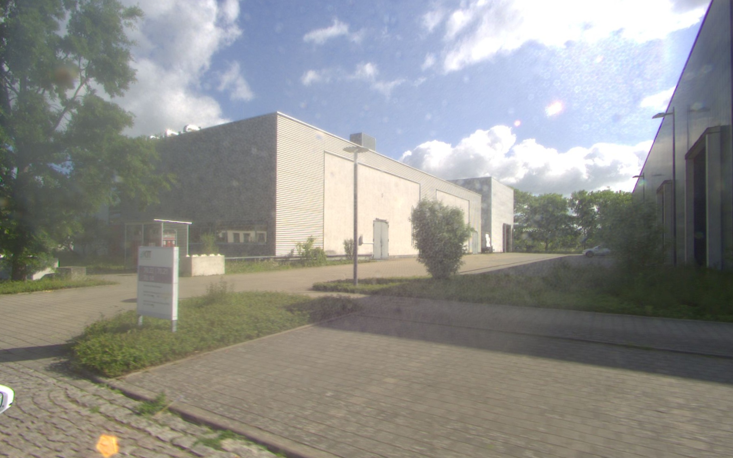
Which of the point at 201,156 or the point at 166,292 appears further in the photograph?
the point at 201,156

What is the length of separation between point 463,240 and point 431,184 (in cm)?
2983

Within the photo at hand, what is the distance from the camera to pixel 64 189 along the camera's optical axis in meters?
12.3

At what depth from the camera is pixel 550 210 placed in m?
79.6

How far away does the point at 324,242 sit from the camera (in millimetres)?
26948

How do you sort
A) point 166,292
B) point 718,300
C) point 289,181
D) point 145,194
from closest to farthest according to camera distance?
point 166,292 < point 718,300 < point 145,194 < point 289,181

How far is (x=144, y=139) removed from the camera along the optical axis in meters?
13.2

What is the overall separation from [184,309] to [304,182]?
1882 cm

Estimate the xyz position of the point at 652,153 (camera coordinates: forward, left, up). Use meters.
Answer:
(37.19, -26.62, 6.74)

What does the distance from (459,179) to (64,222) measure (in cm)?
6140

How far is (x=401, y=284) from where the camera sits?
1201 cm

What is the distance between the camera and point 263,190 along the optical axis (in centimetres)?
2376

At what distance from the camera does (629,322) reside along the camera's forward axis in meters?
7.33

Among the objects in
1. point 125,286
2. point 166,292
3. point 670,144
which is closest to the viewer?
point 166,292

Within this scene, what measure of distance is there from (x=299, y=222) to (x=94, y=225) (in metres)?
14.0

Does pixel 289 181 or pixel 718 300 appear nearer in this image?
pixel 718 300

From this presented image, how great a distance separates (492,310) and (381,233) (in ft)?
83.1

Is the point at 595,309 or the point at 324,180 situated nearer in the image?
the point at 595,309

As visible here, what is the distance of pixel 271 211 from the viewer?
2336cm

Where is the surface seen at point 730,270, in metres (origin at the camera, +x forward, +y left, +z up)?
(12.12, -11.09, -1.23)

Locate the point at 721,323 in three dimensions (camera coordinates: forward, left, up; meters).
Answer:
(7.22, -6.46, -1.66)

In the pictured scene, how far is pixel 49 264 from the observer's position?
12.6m

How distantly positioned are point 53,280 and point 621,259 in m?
16.6
